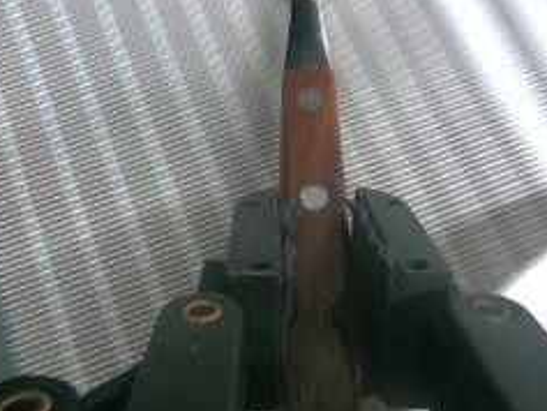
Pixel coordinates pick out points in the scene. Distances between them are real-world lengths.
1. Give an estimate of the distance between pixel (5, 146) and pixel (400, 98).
about 113 millimeters
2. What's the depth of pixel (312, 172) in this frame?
about 111 millimeters
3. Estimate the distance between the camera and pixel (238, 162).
about 140 millimeters
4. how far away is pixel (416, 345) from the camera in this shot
about 78 millimeters
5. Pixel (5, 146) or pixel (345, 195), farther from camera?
pixel (5, 146)
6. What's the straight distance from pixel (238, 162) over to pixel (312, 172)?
about 35 millimeters
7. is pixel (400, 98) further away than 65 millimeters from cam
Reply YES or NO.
YES
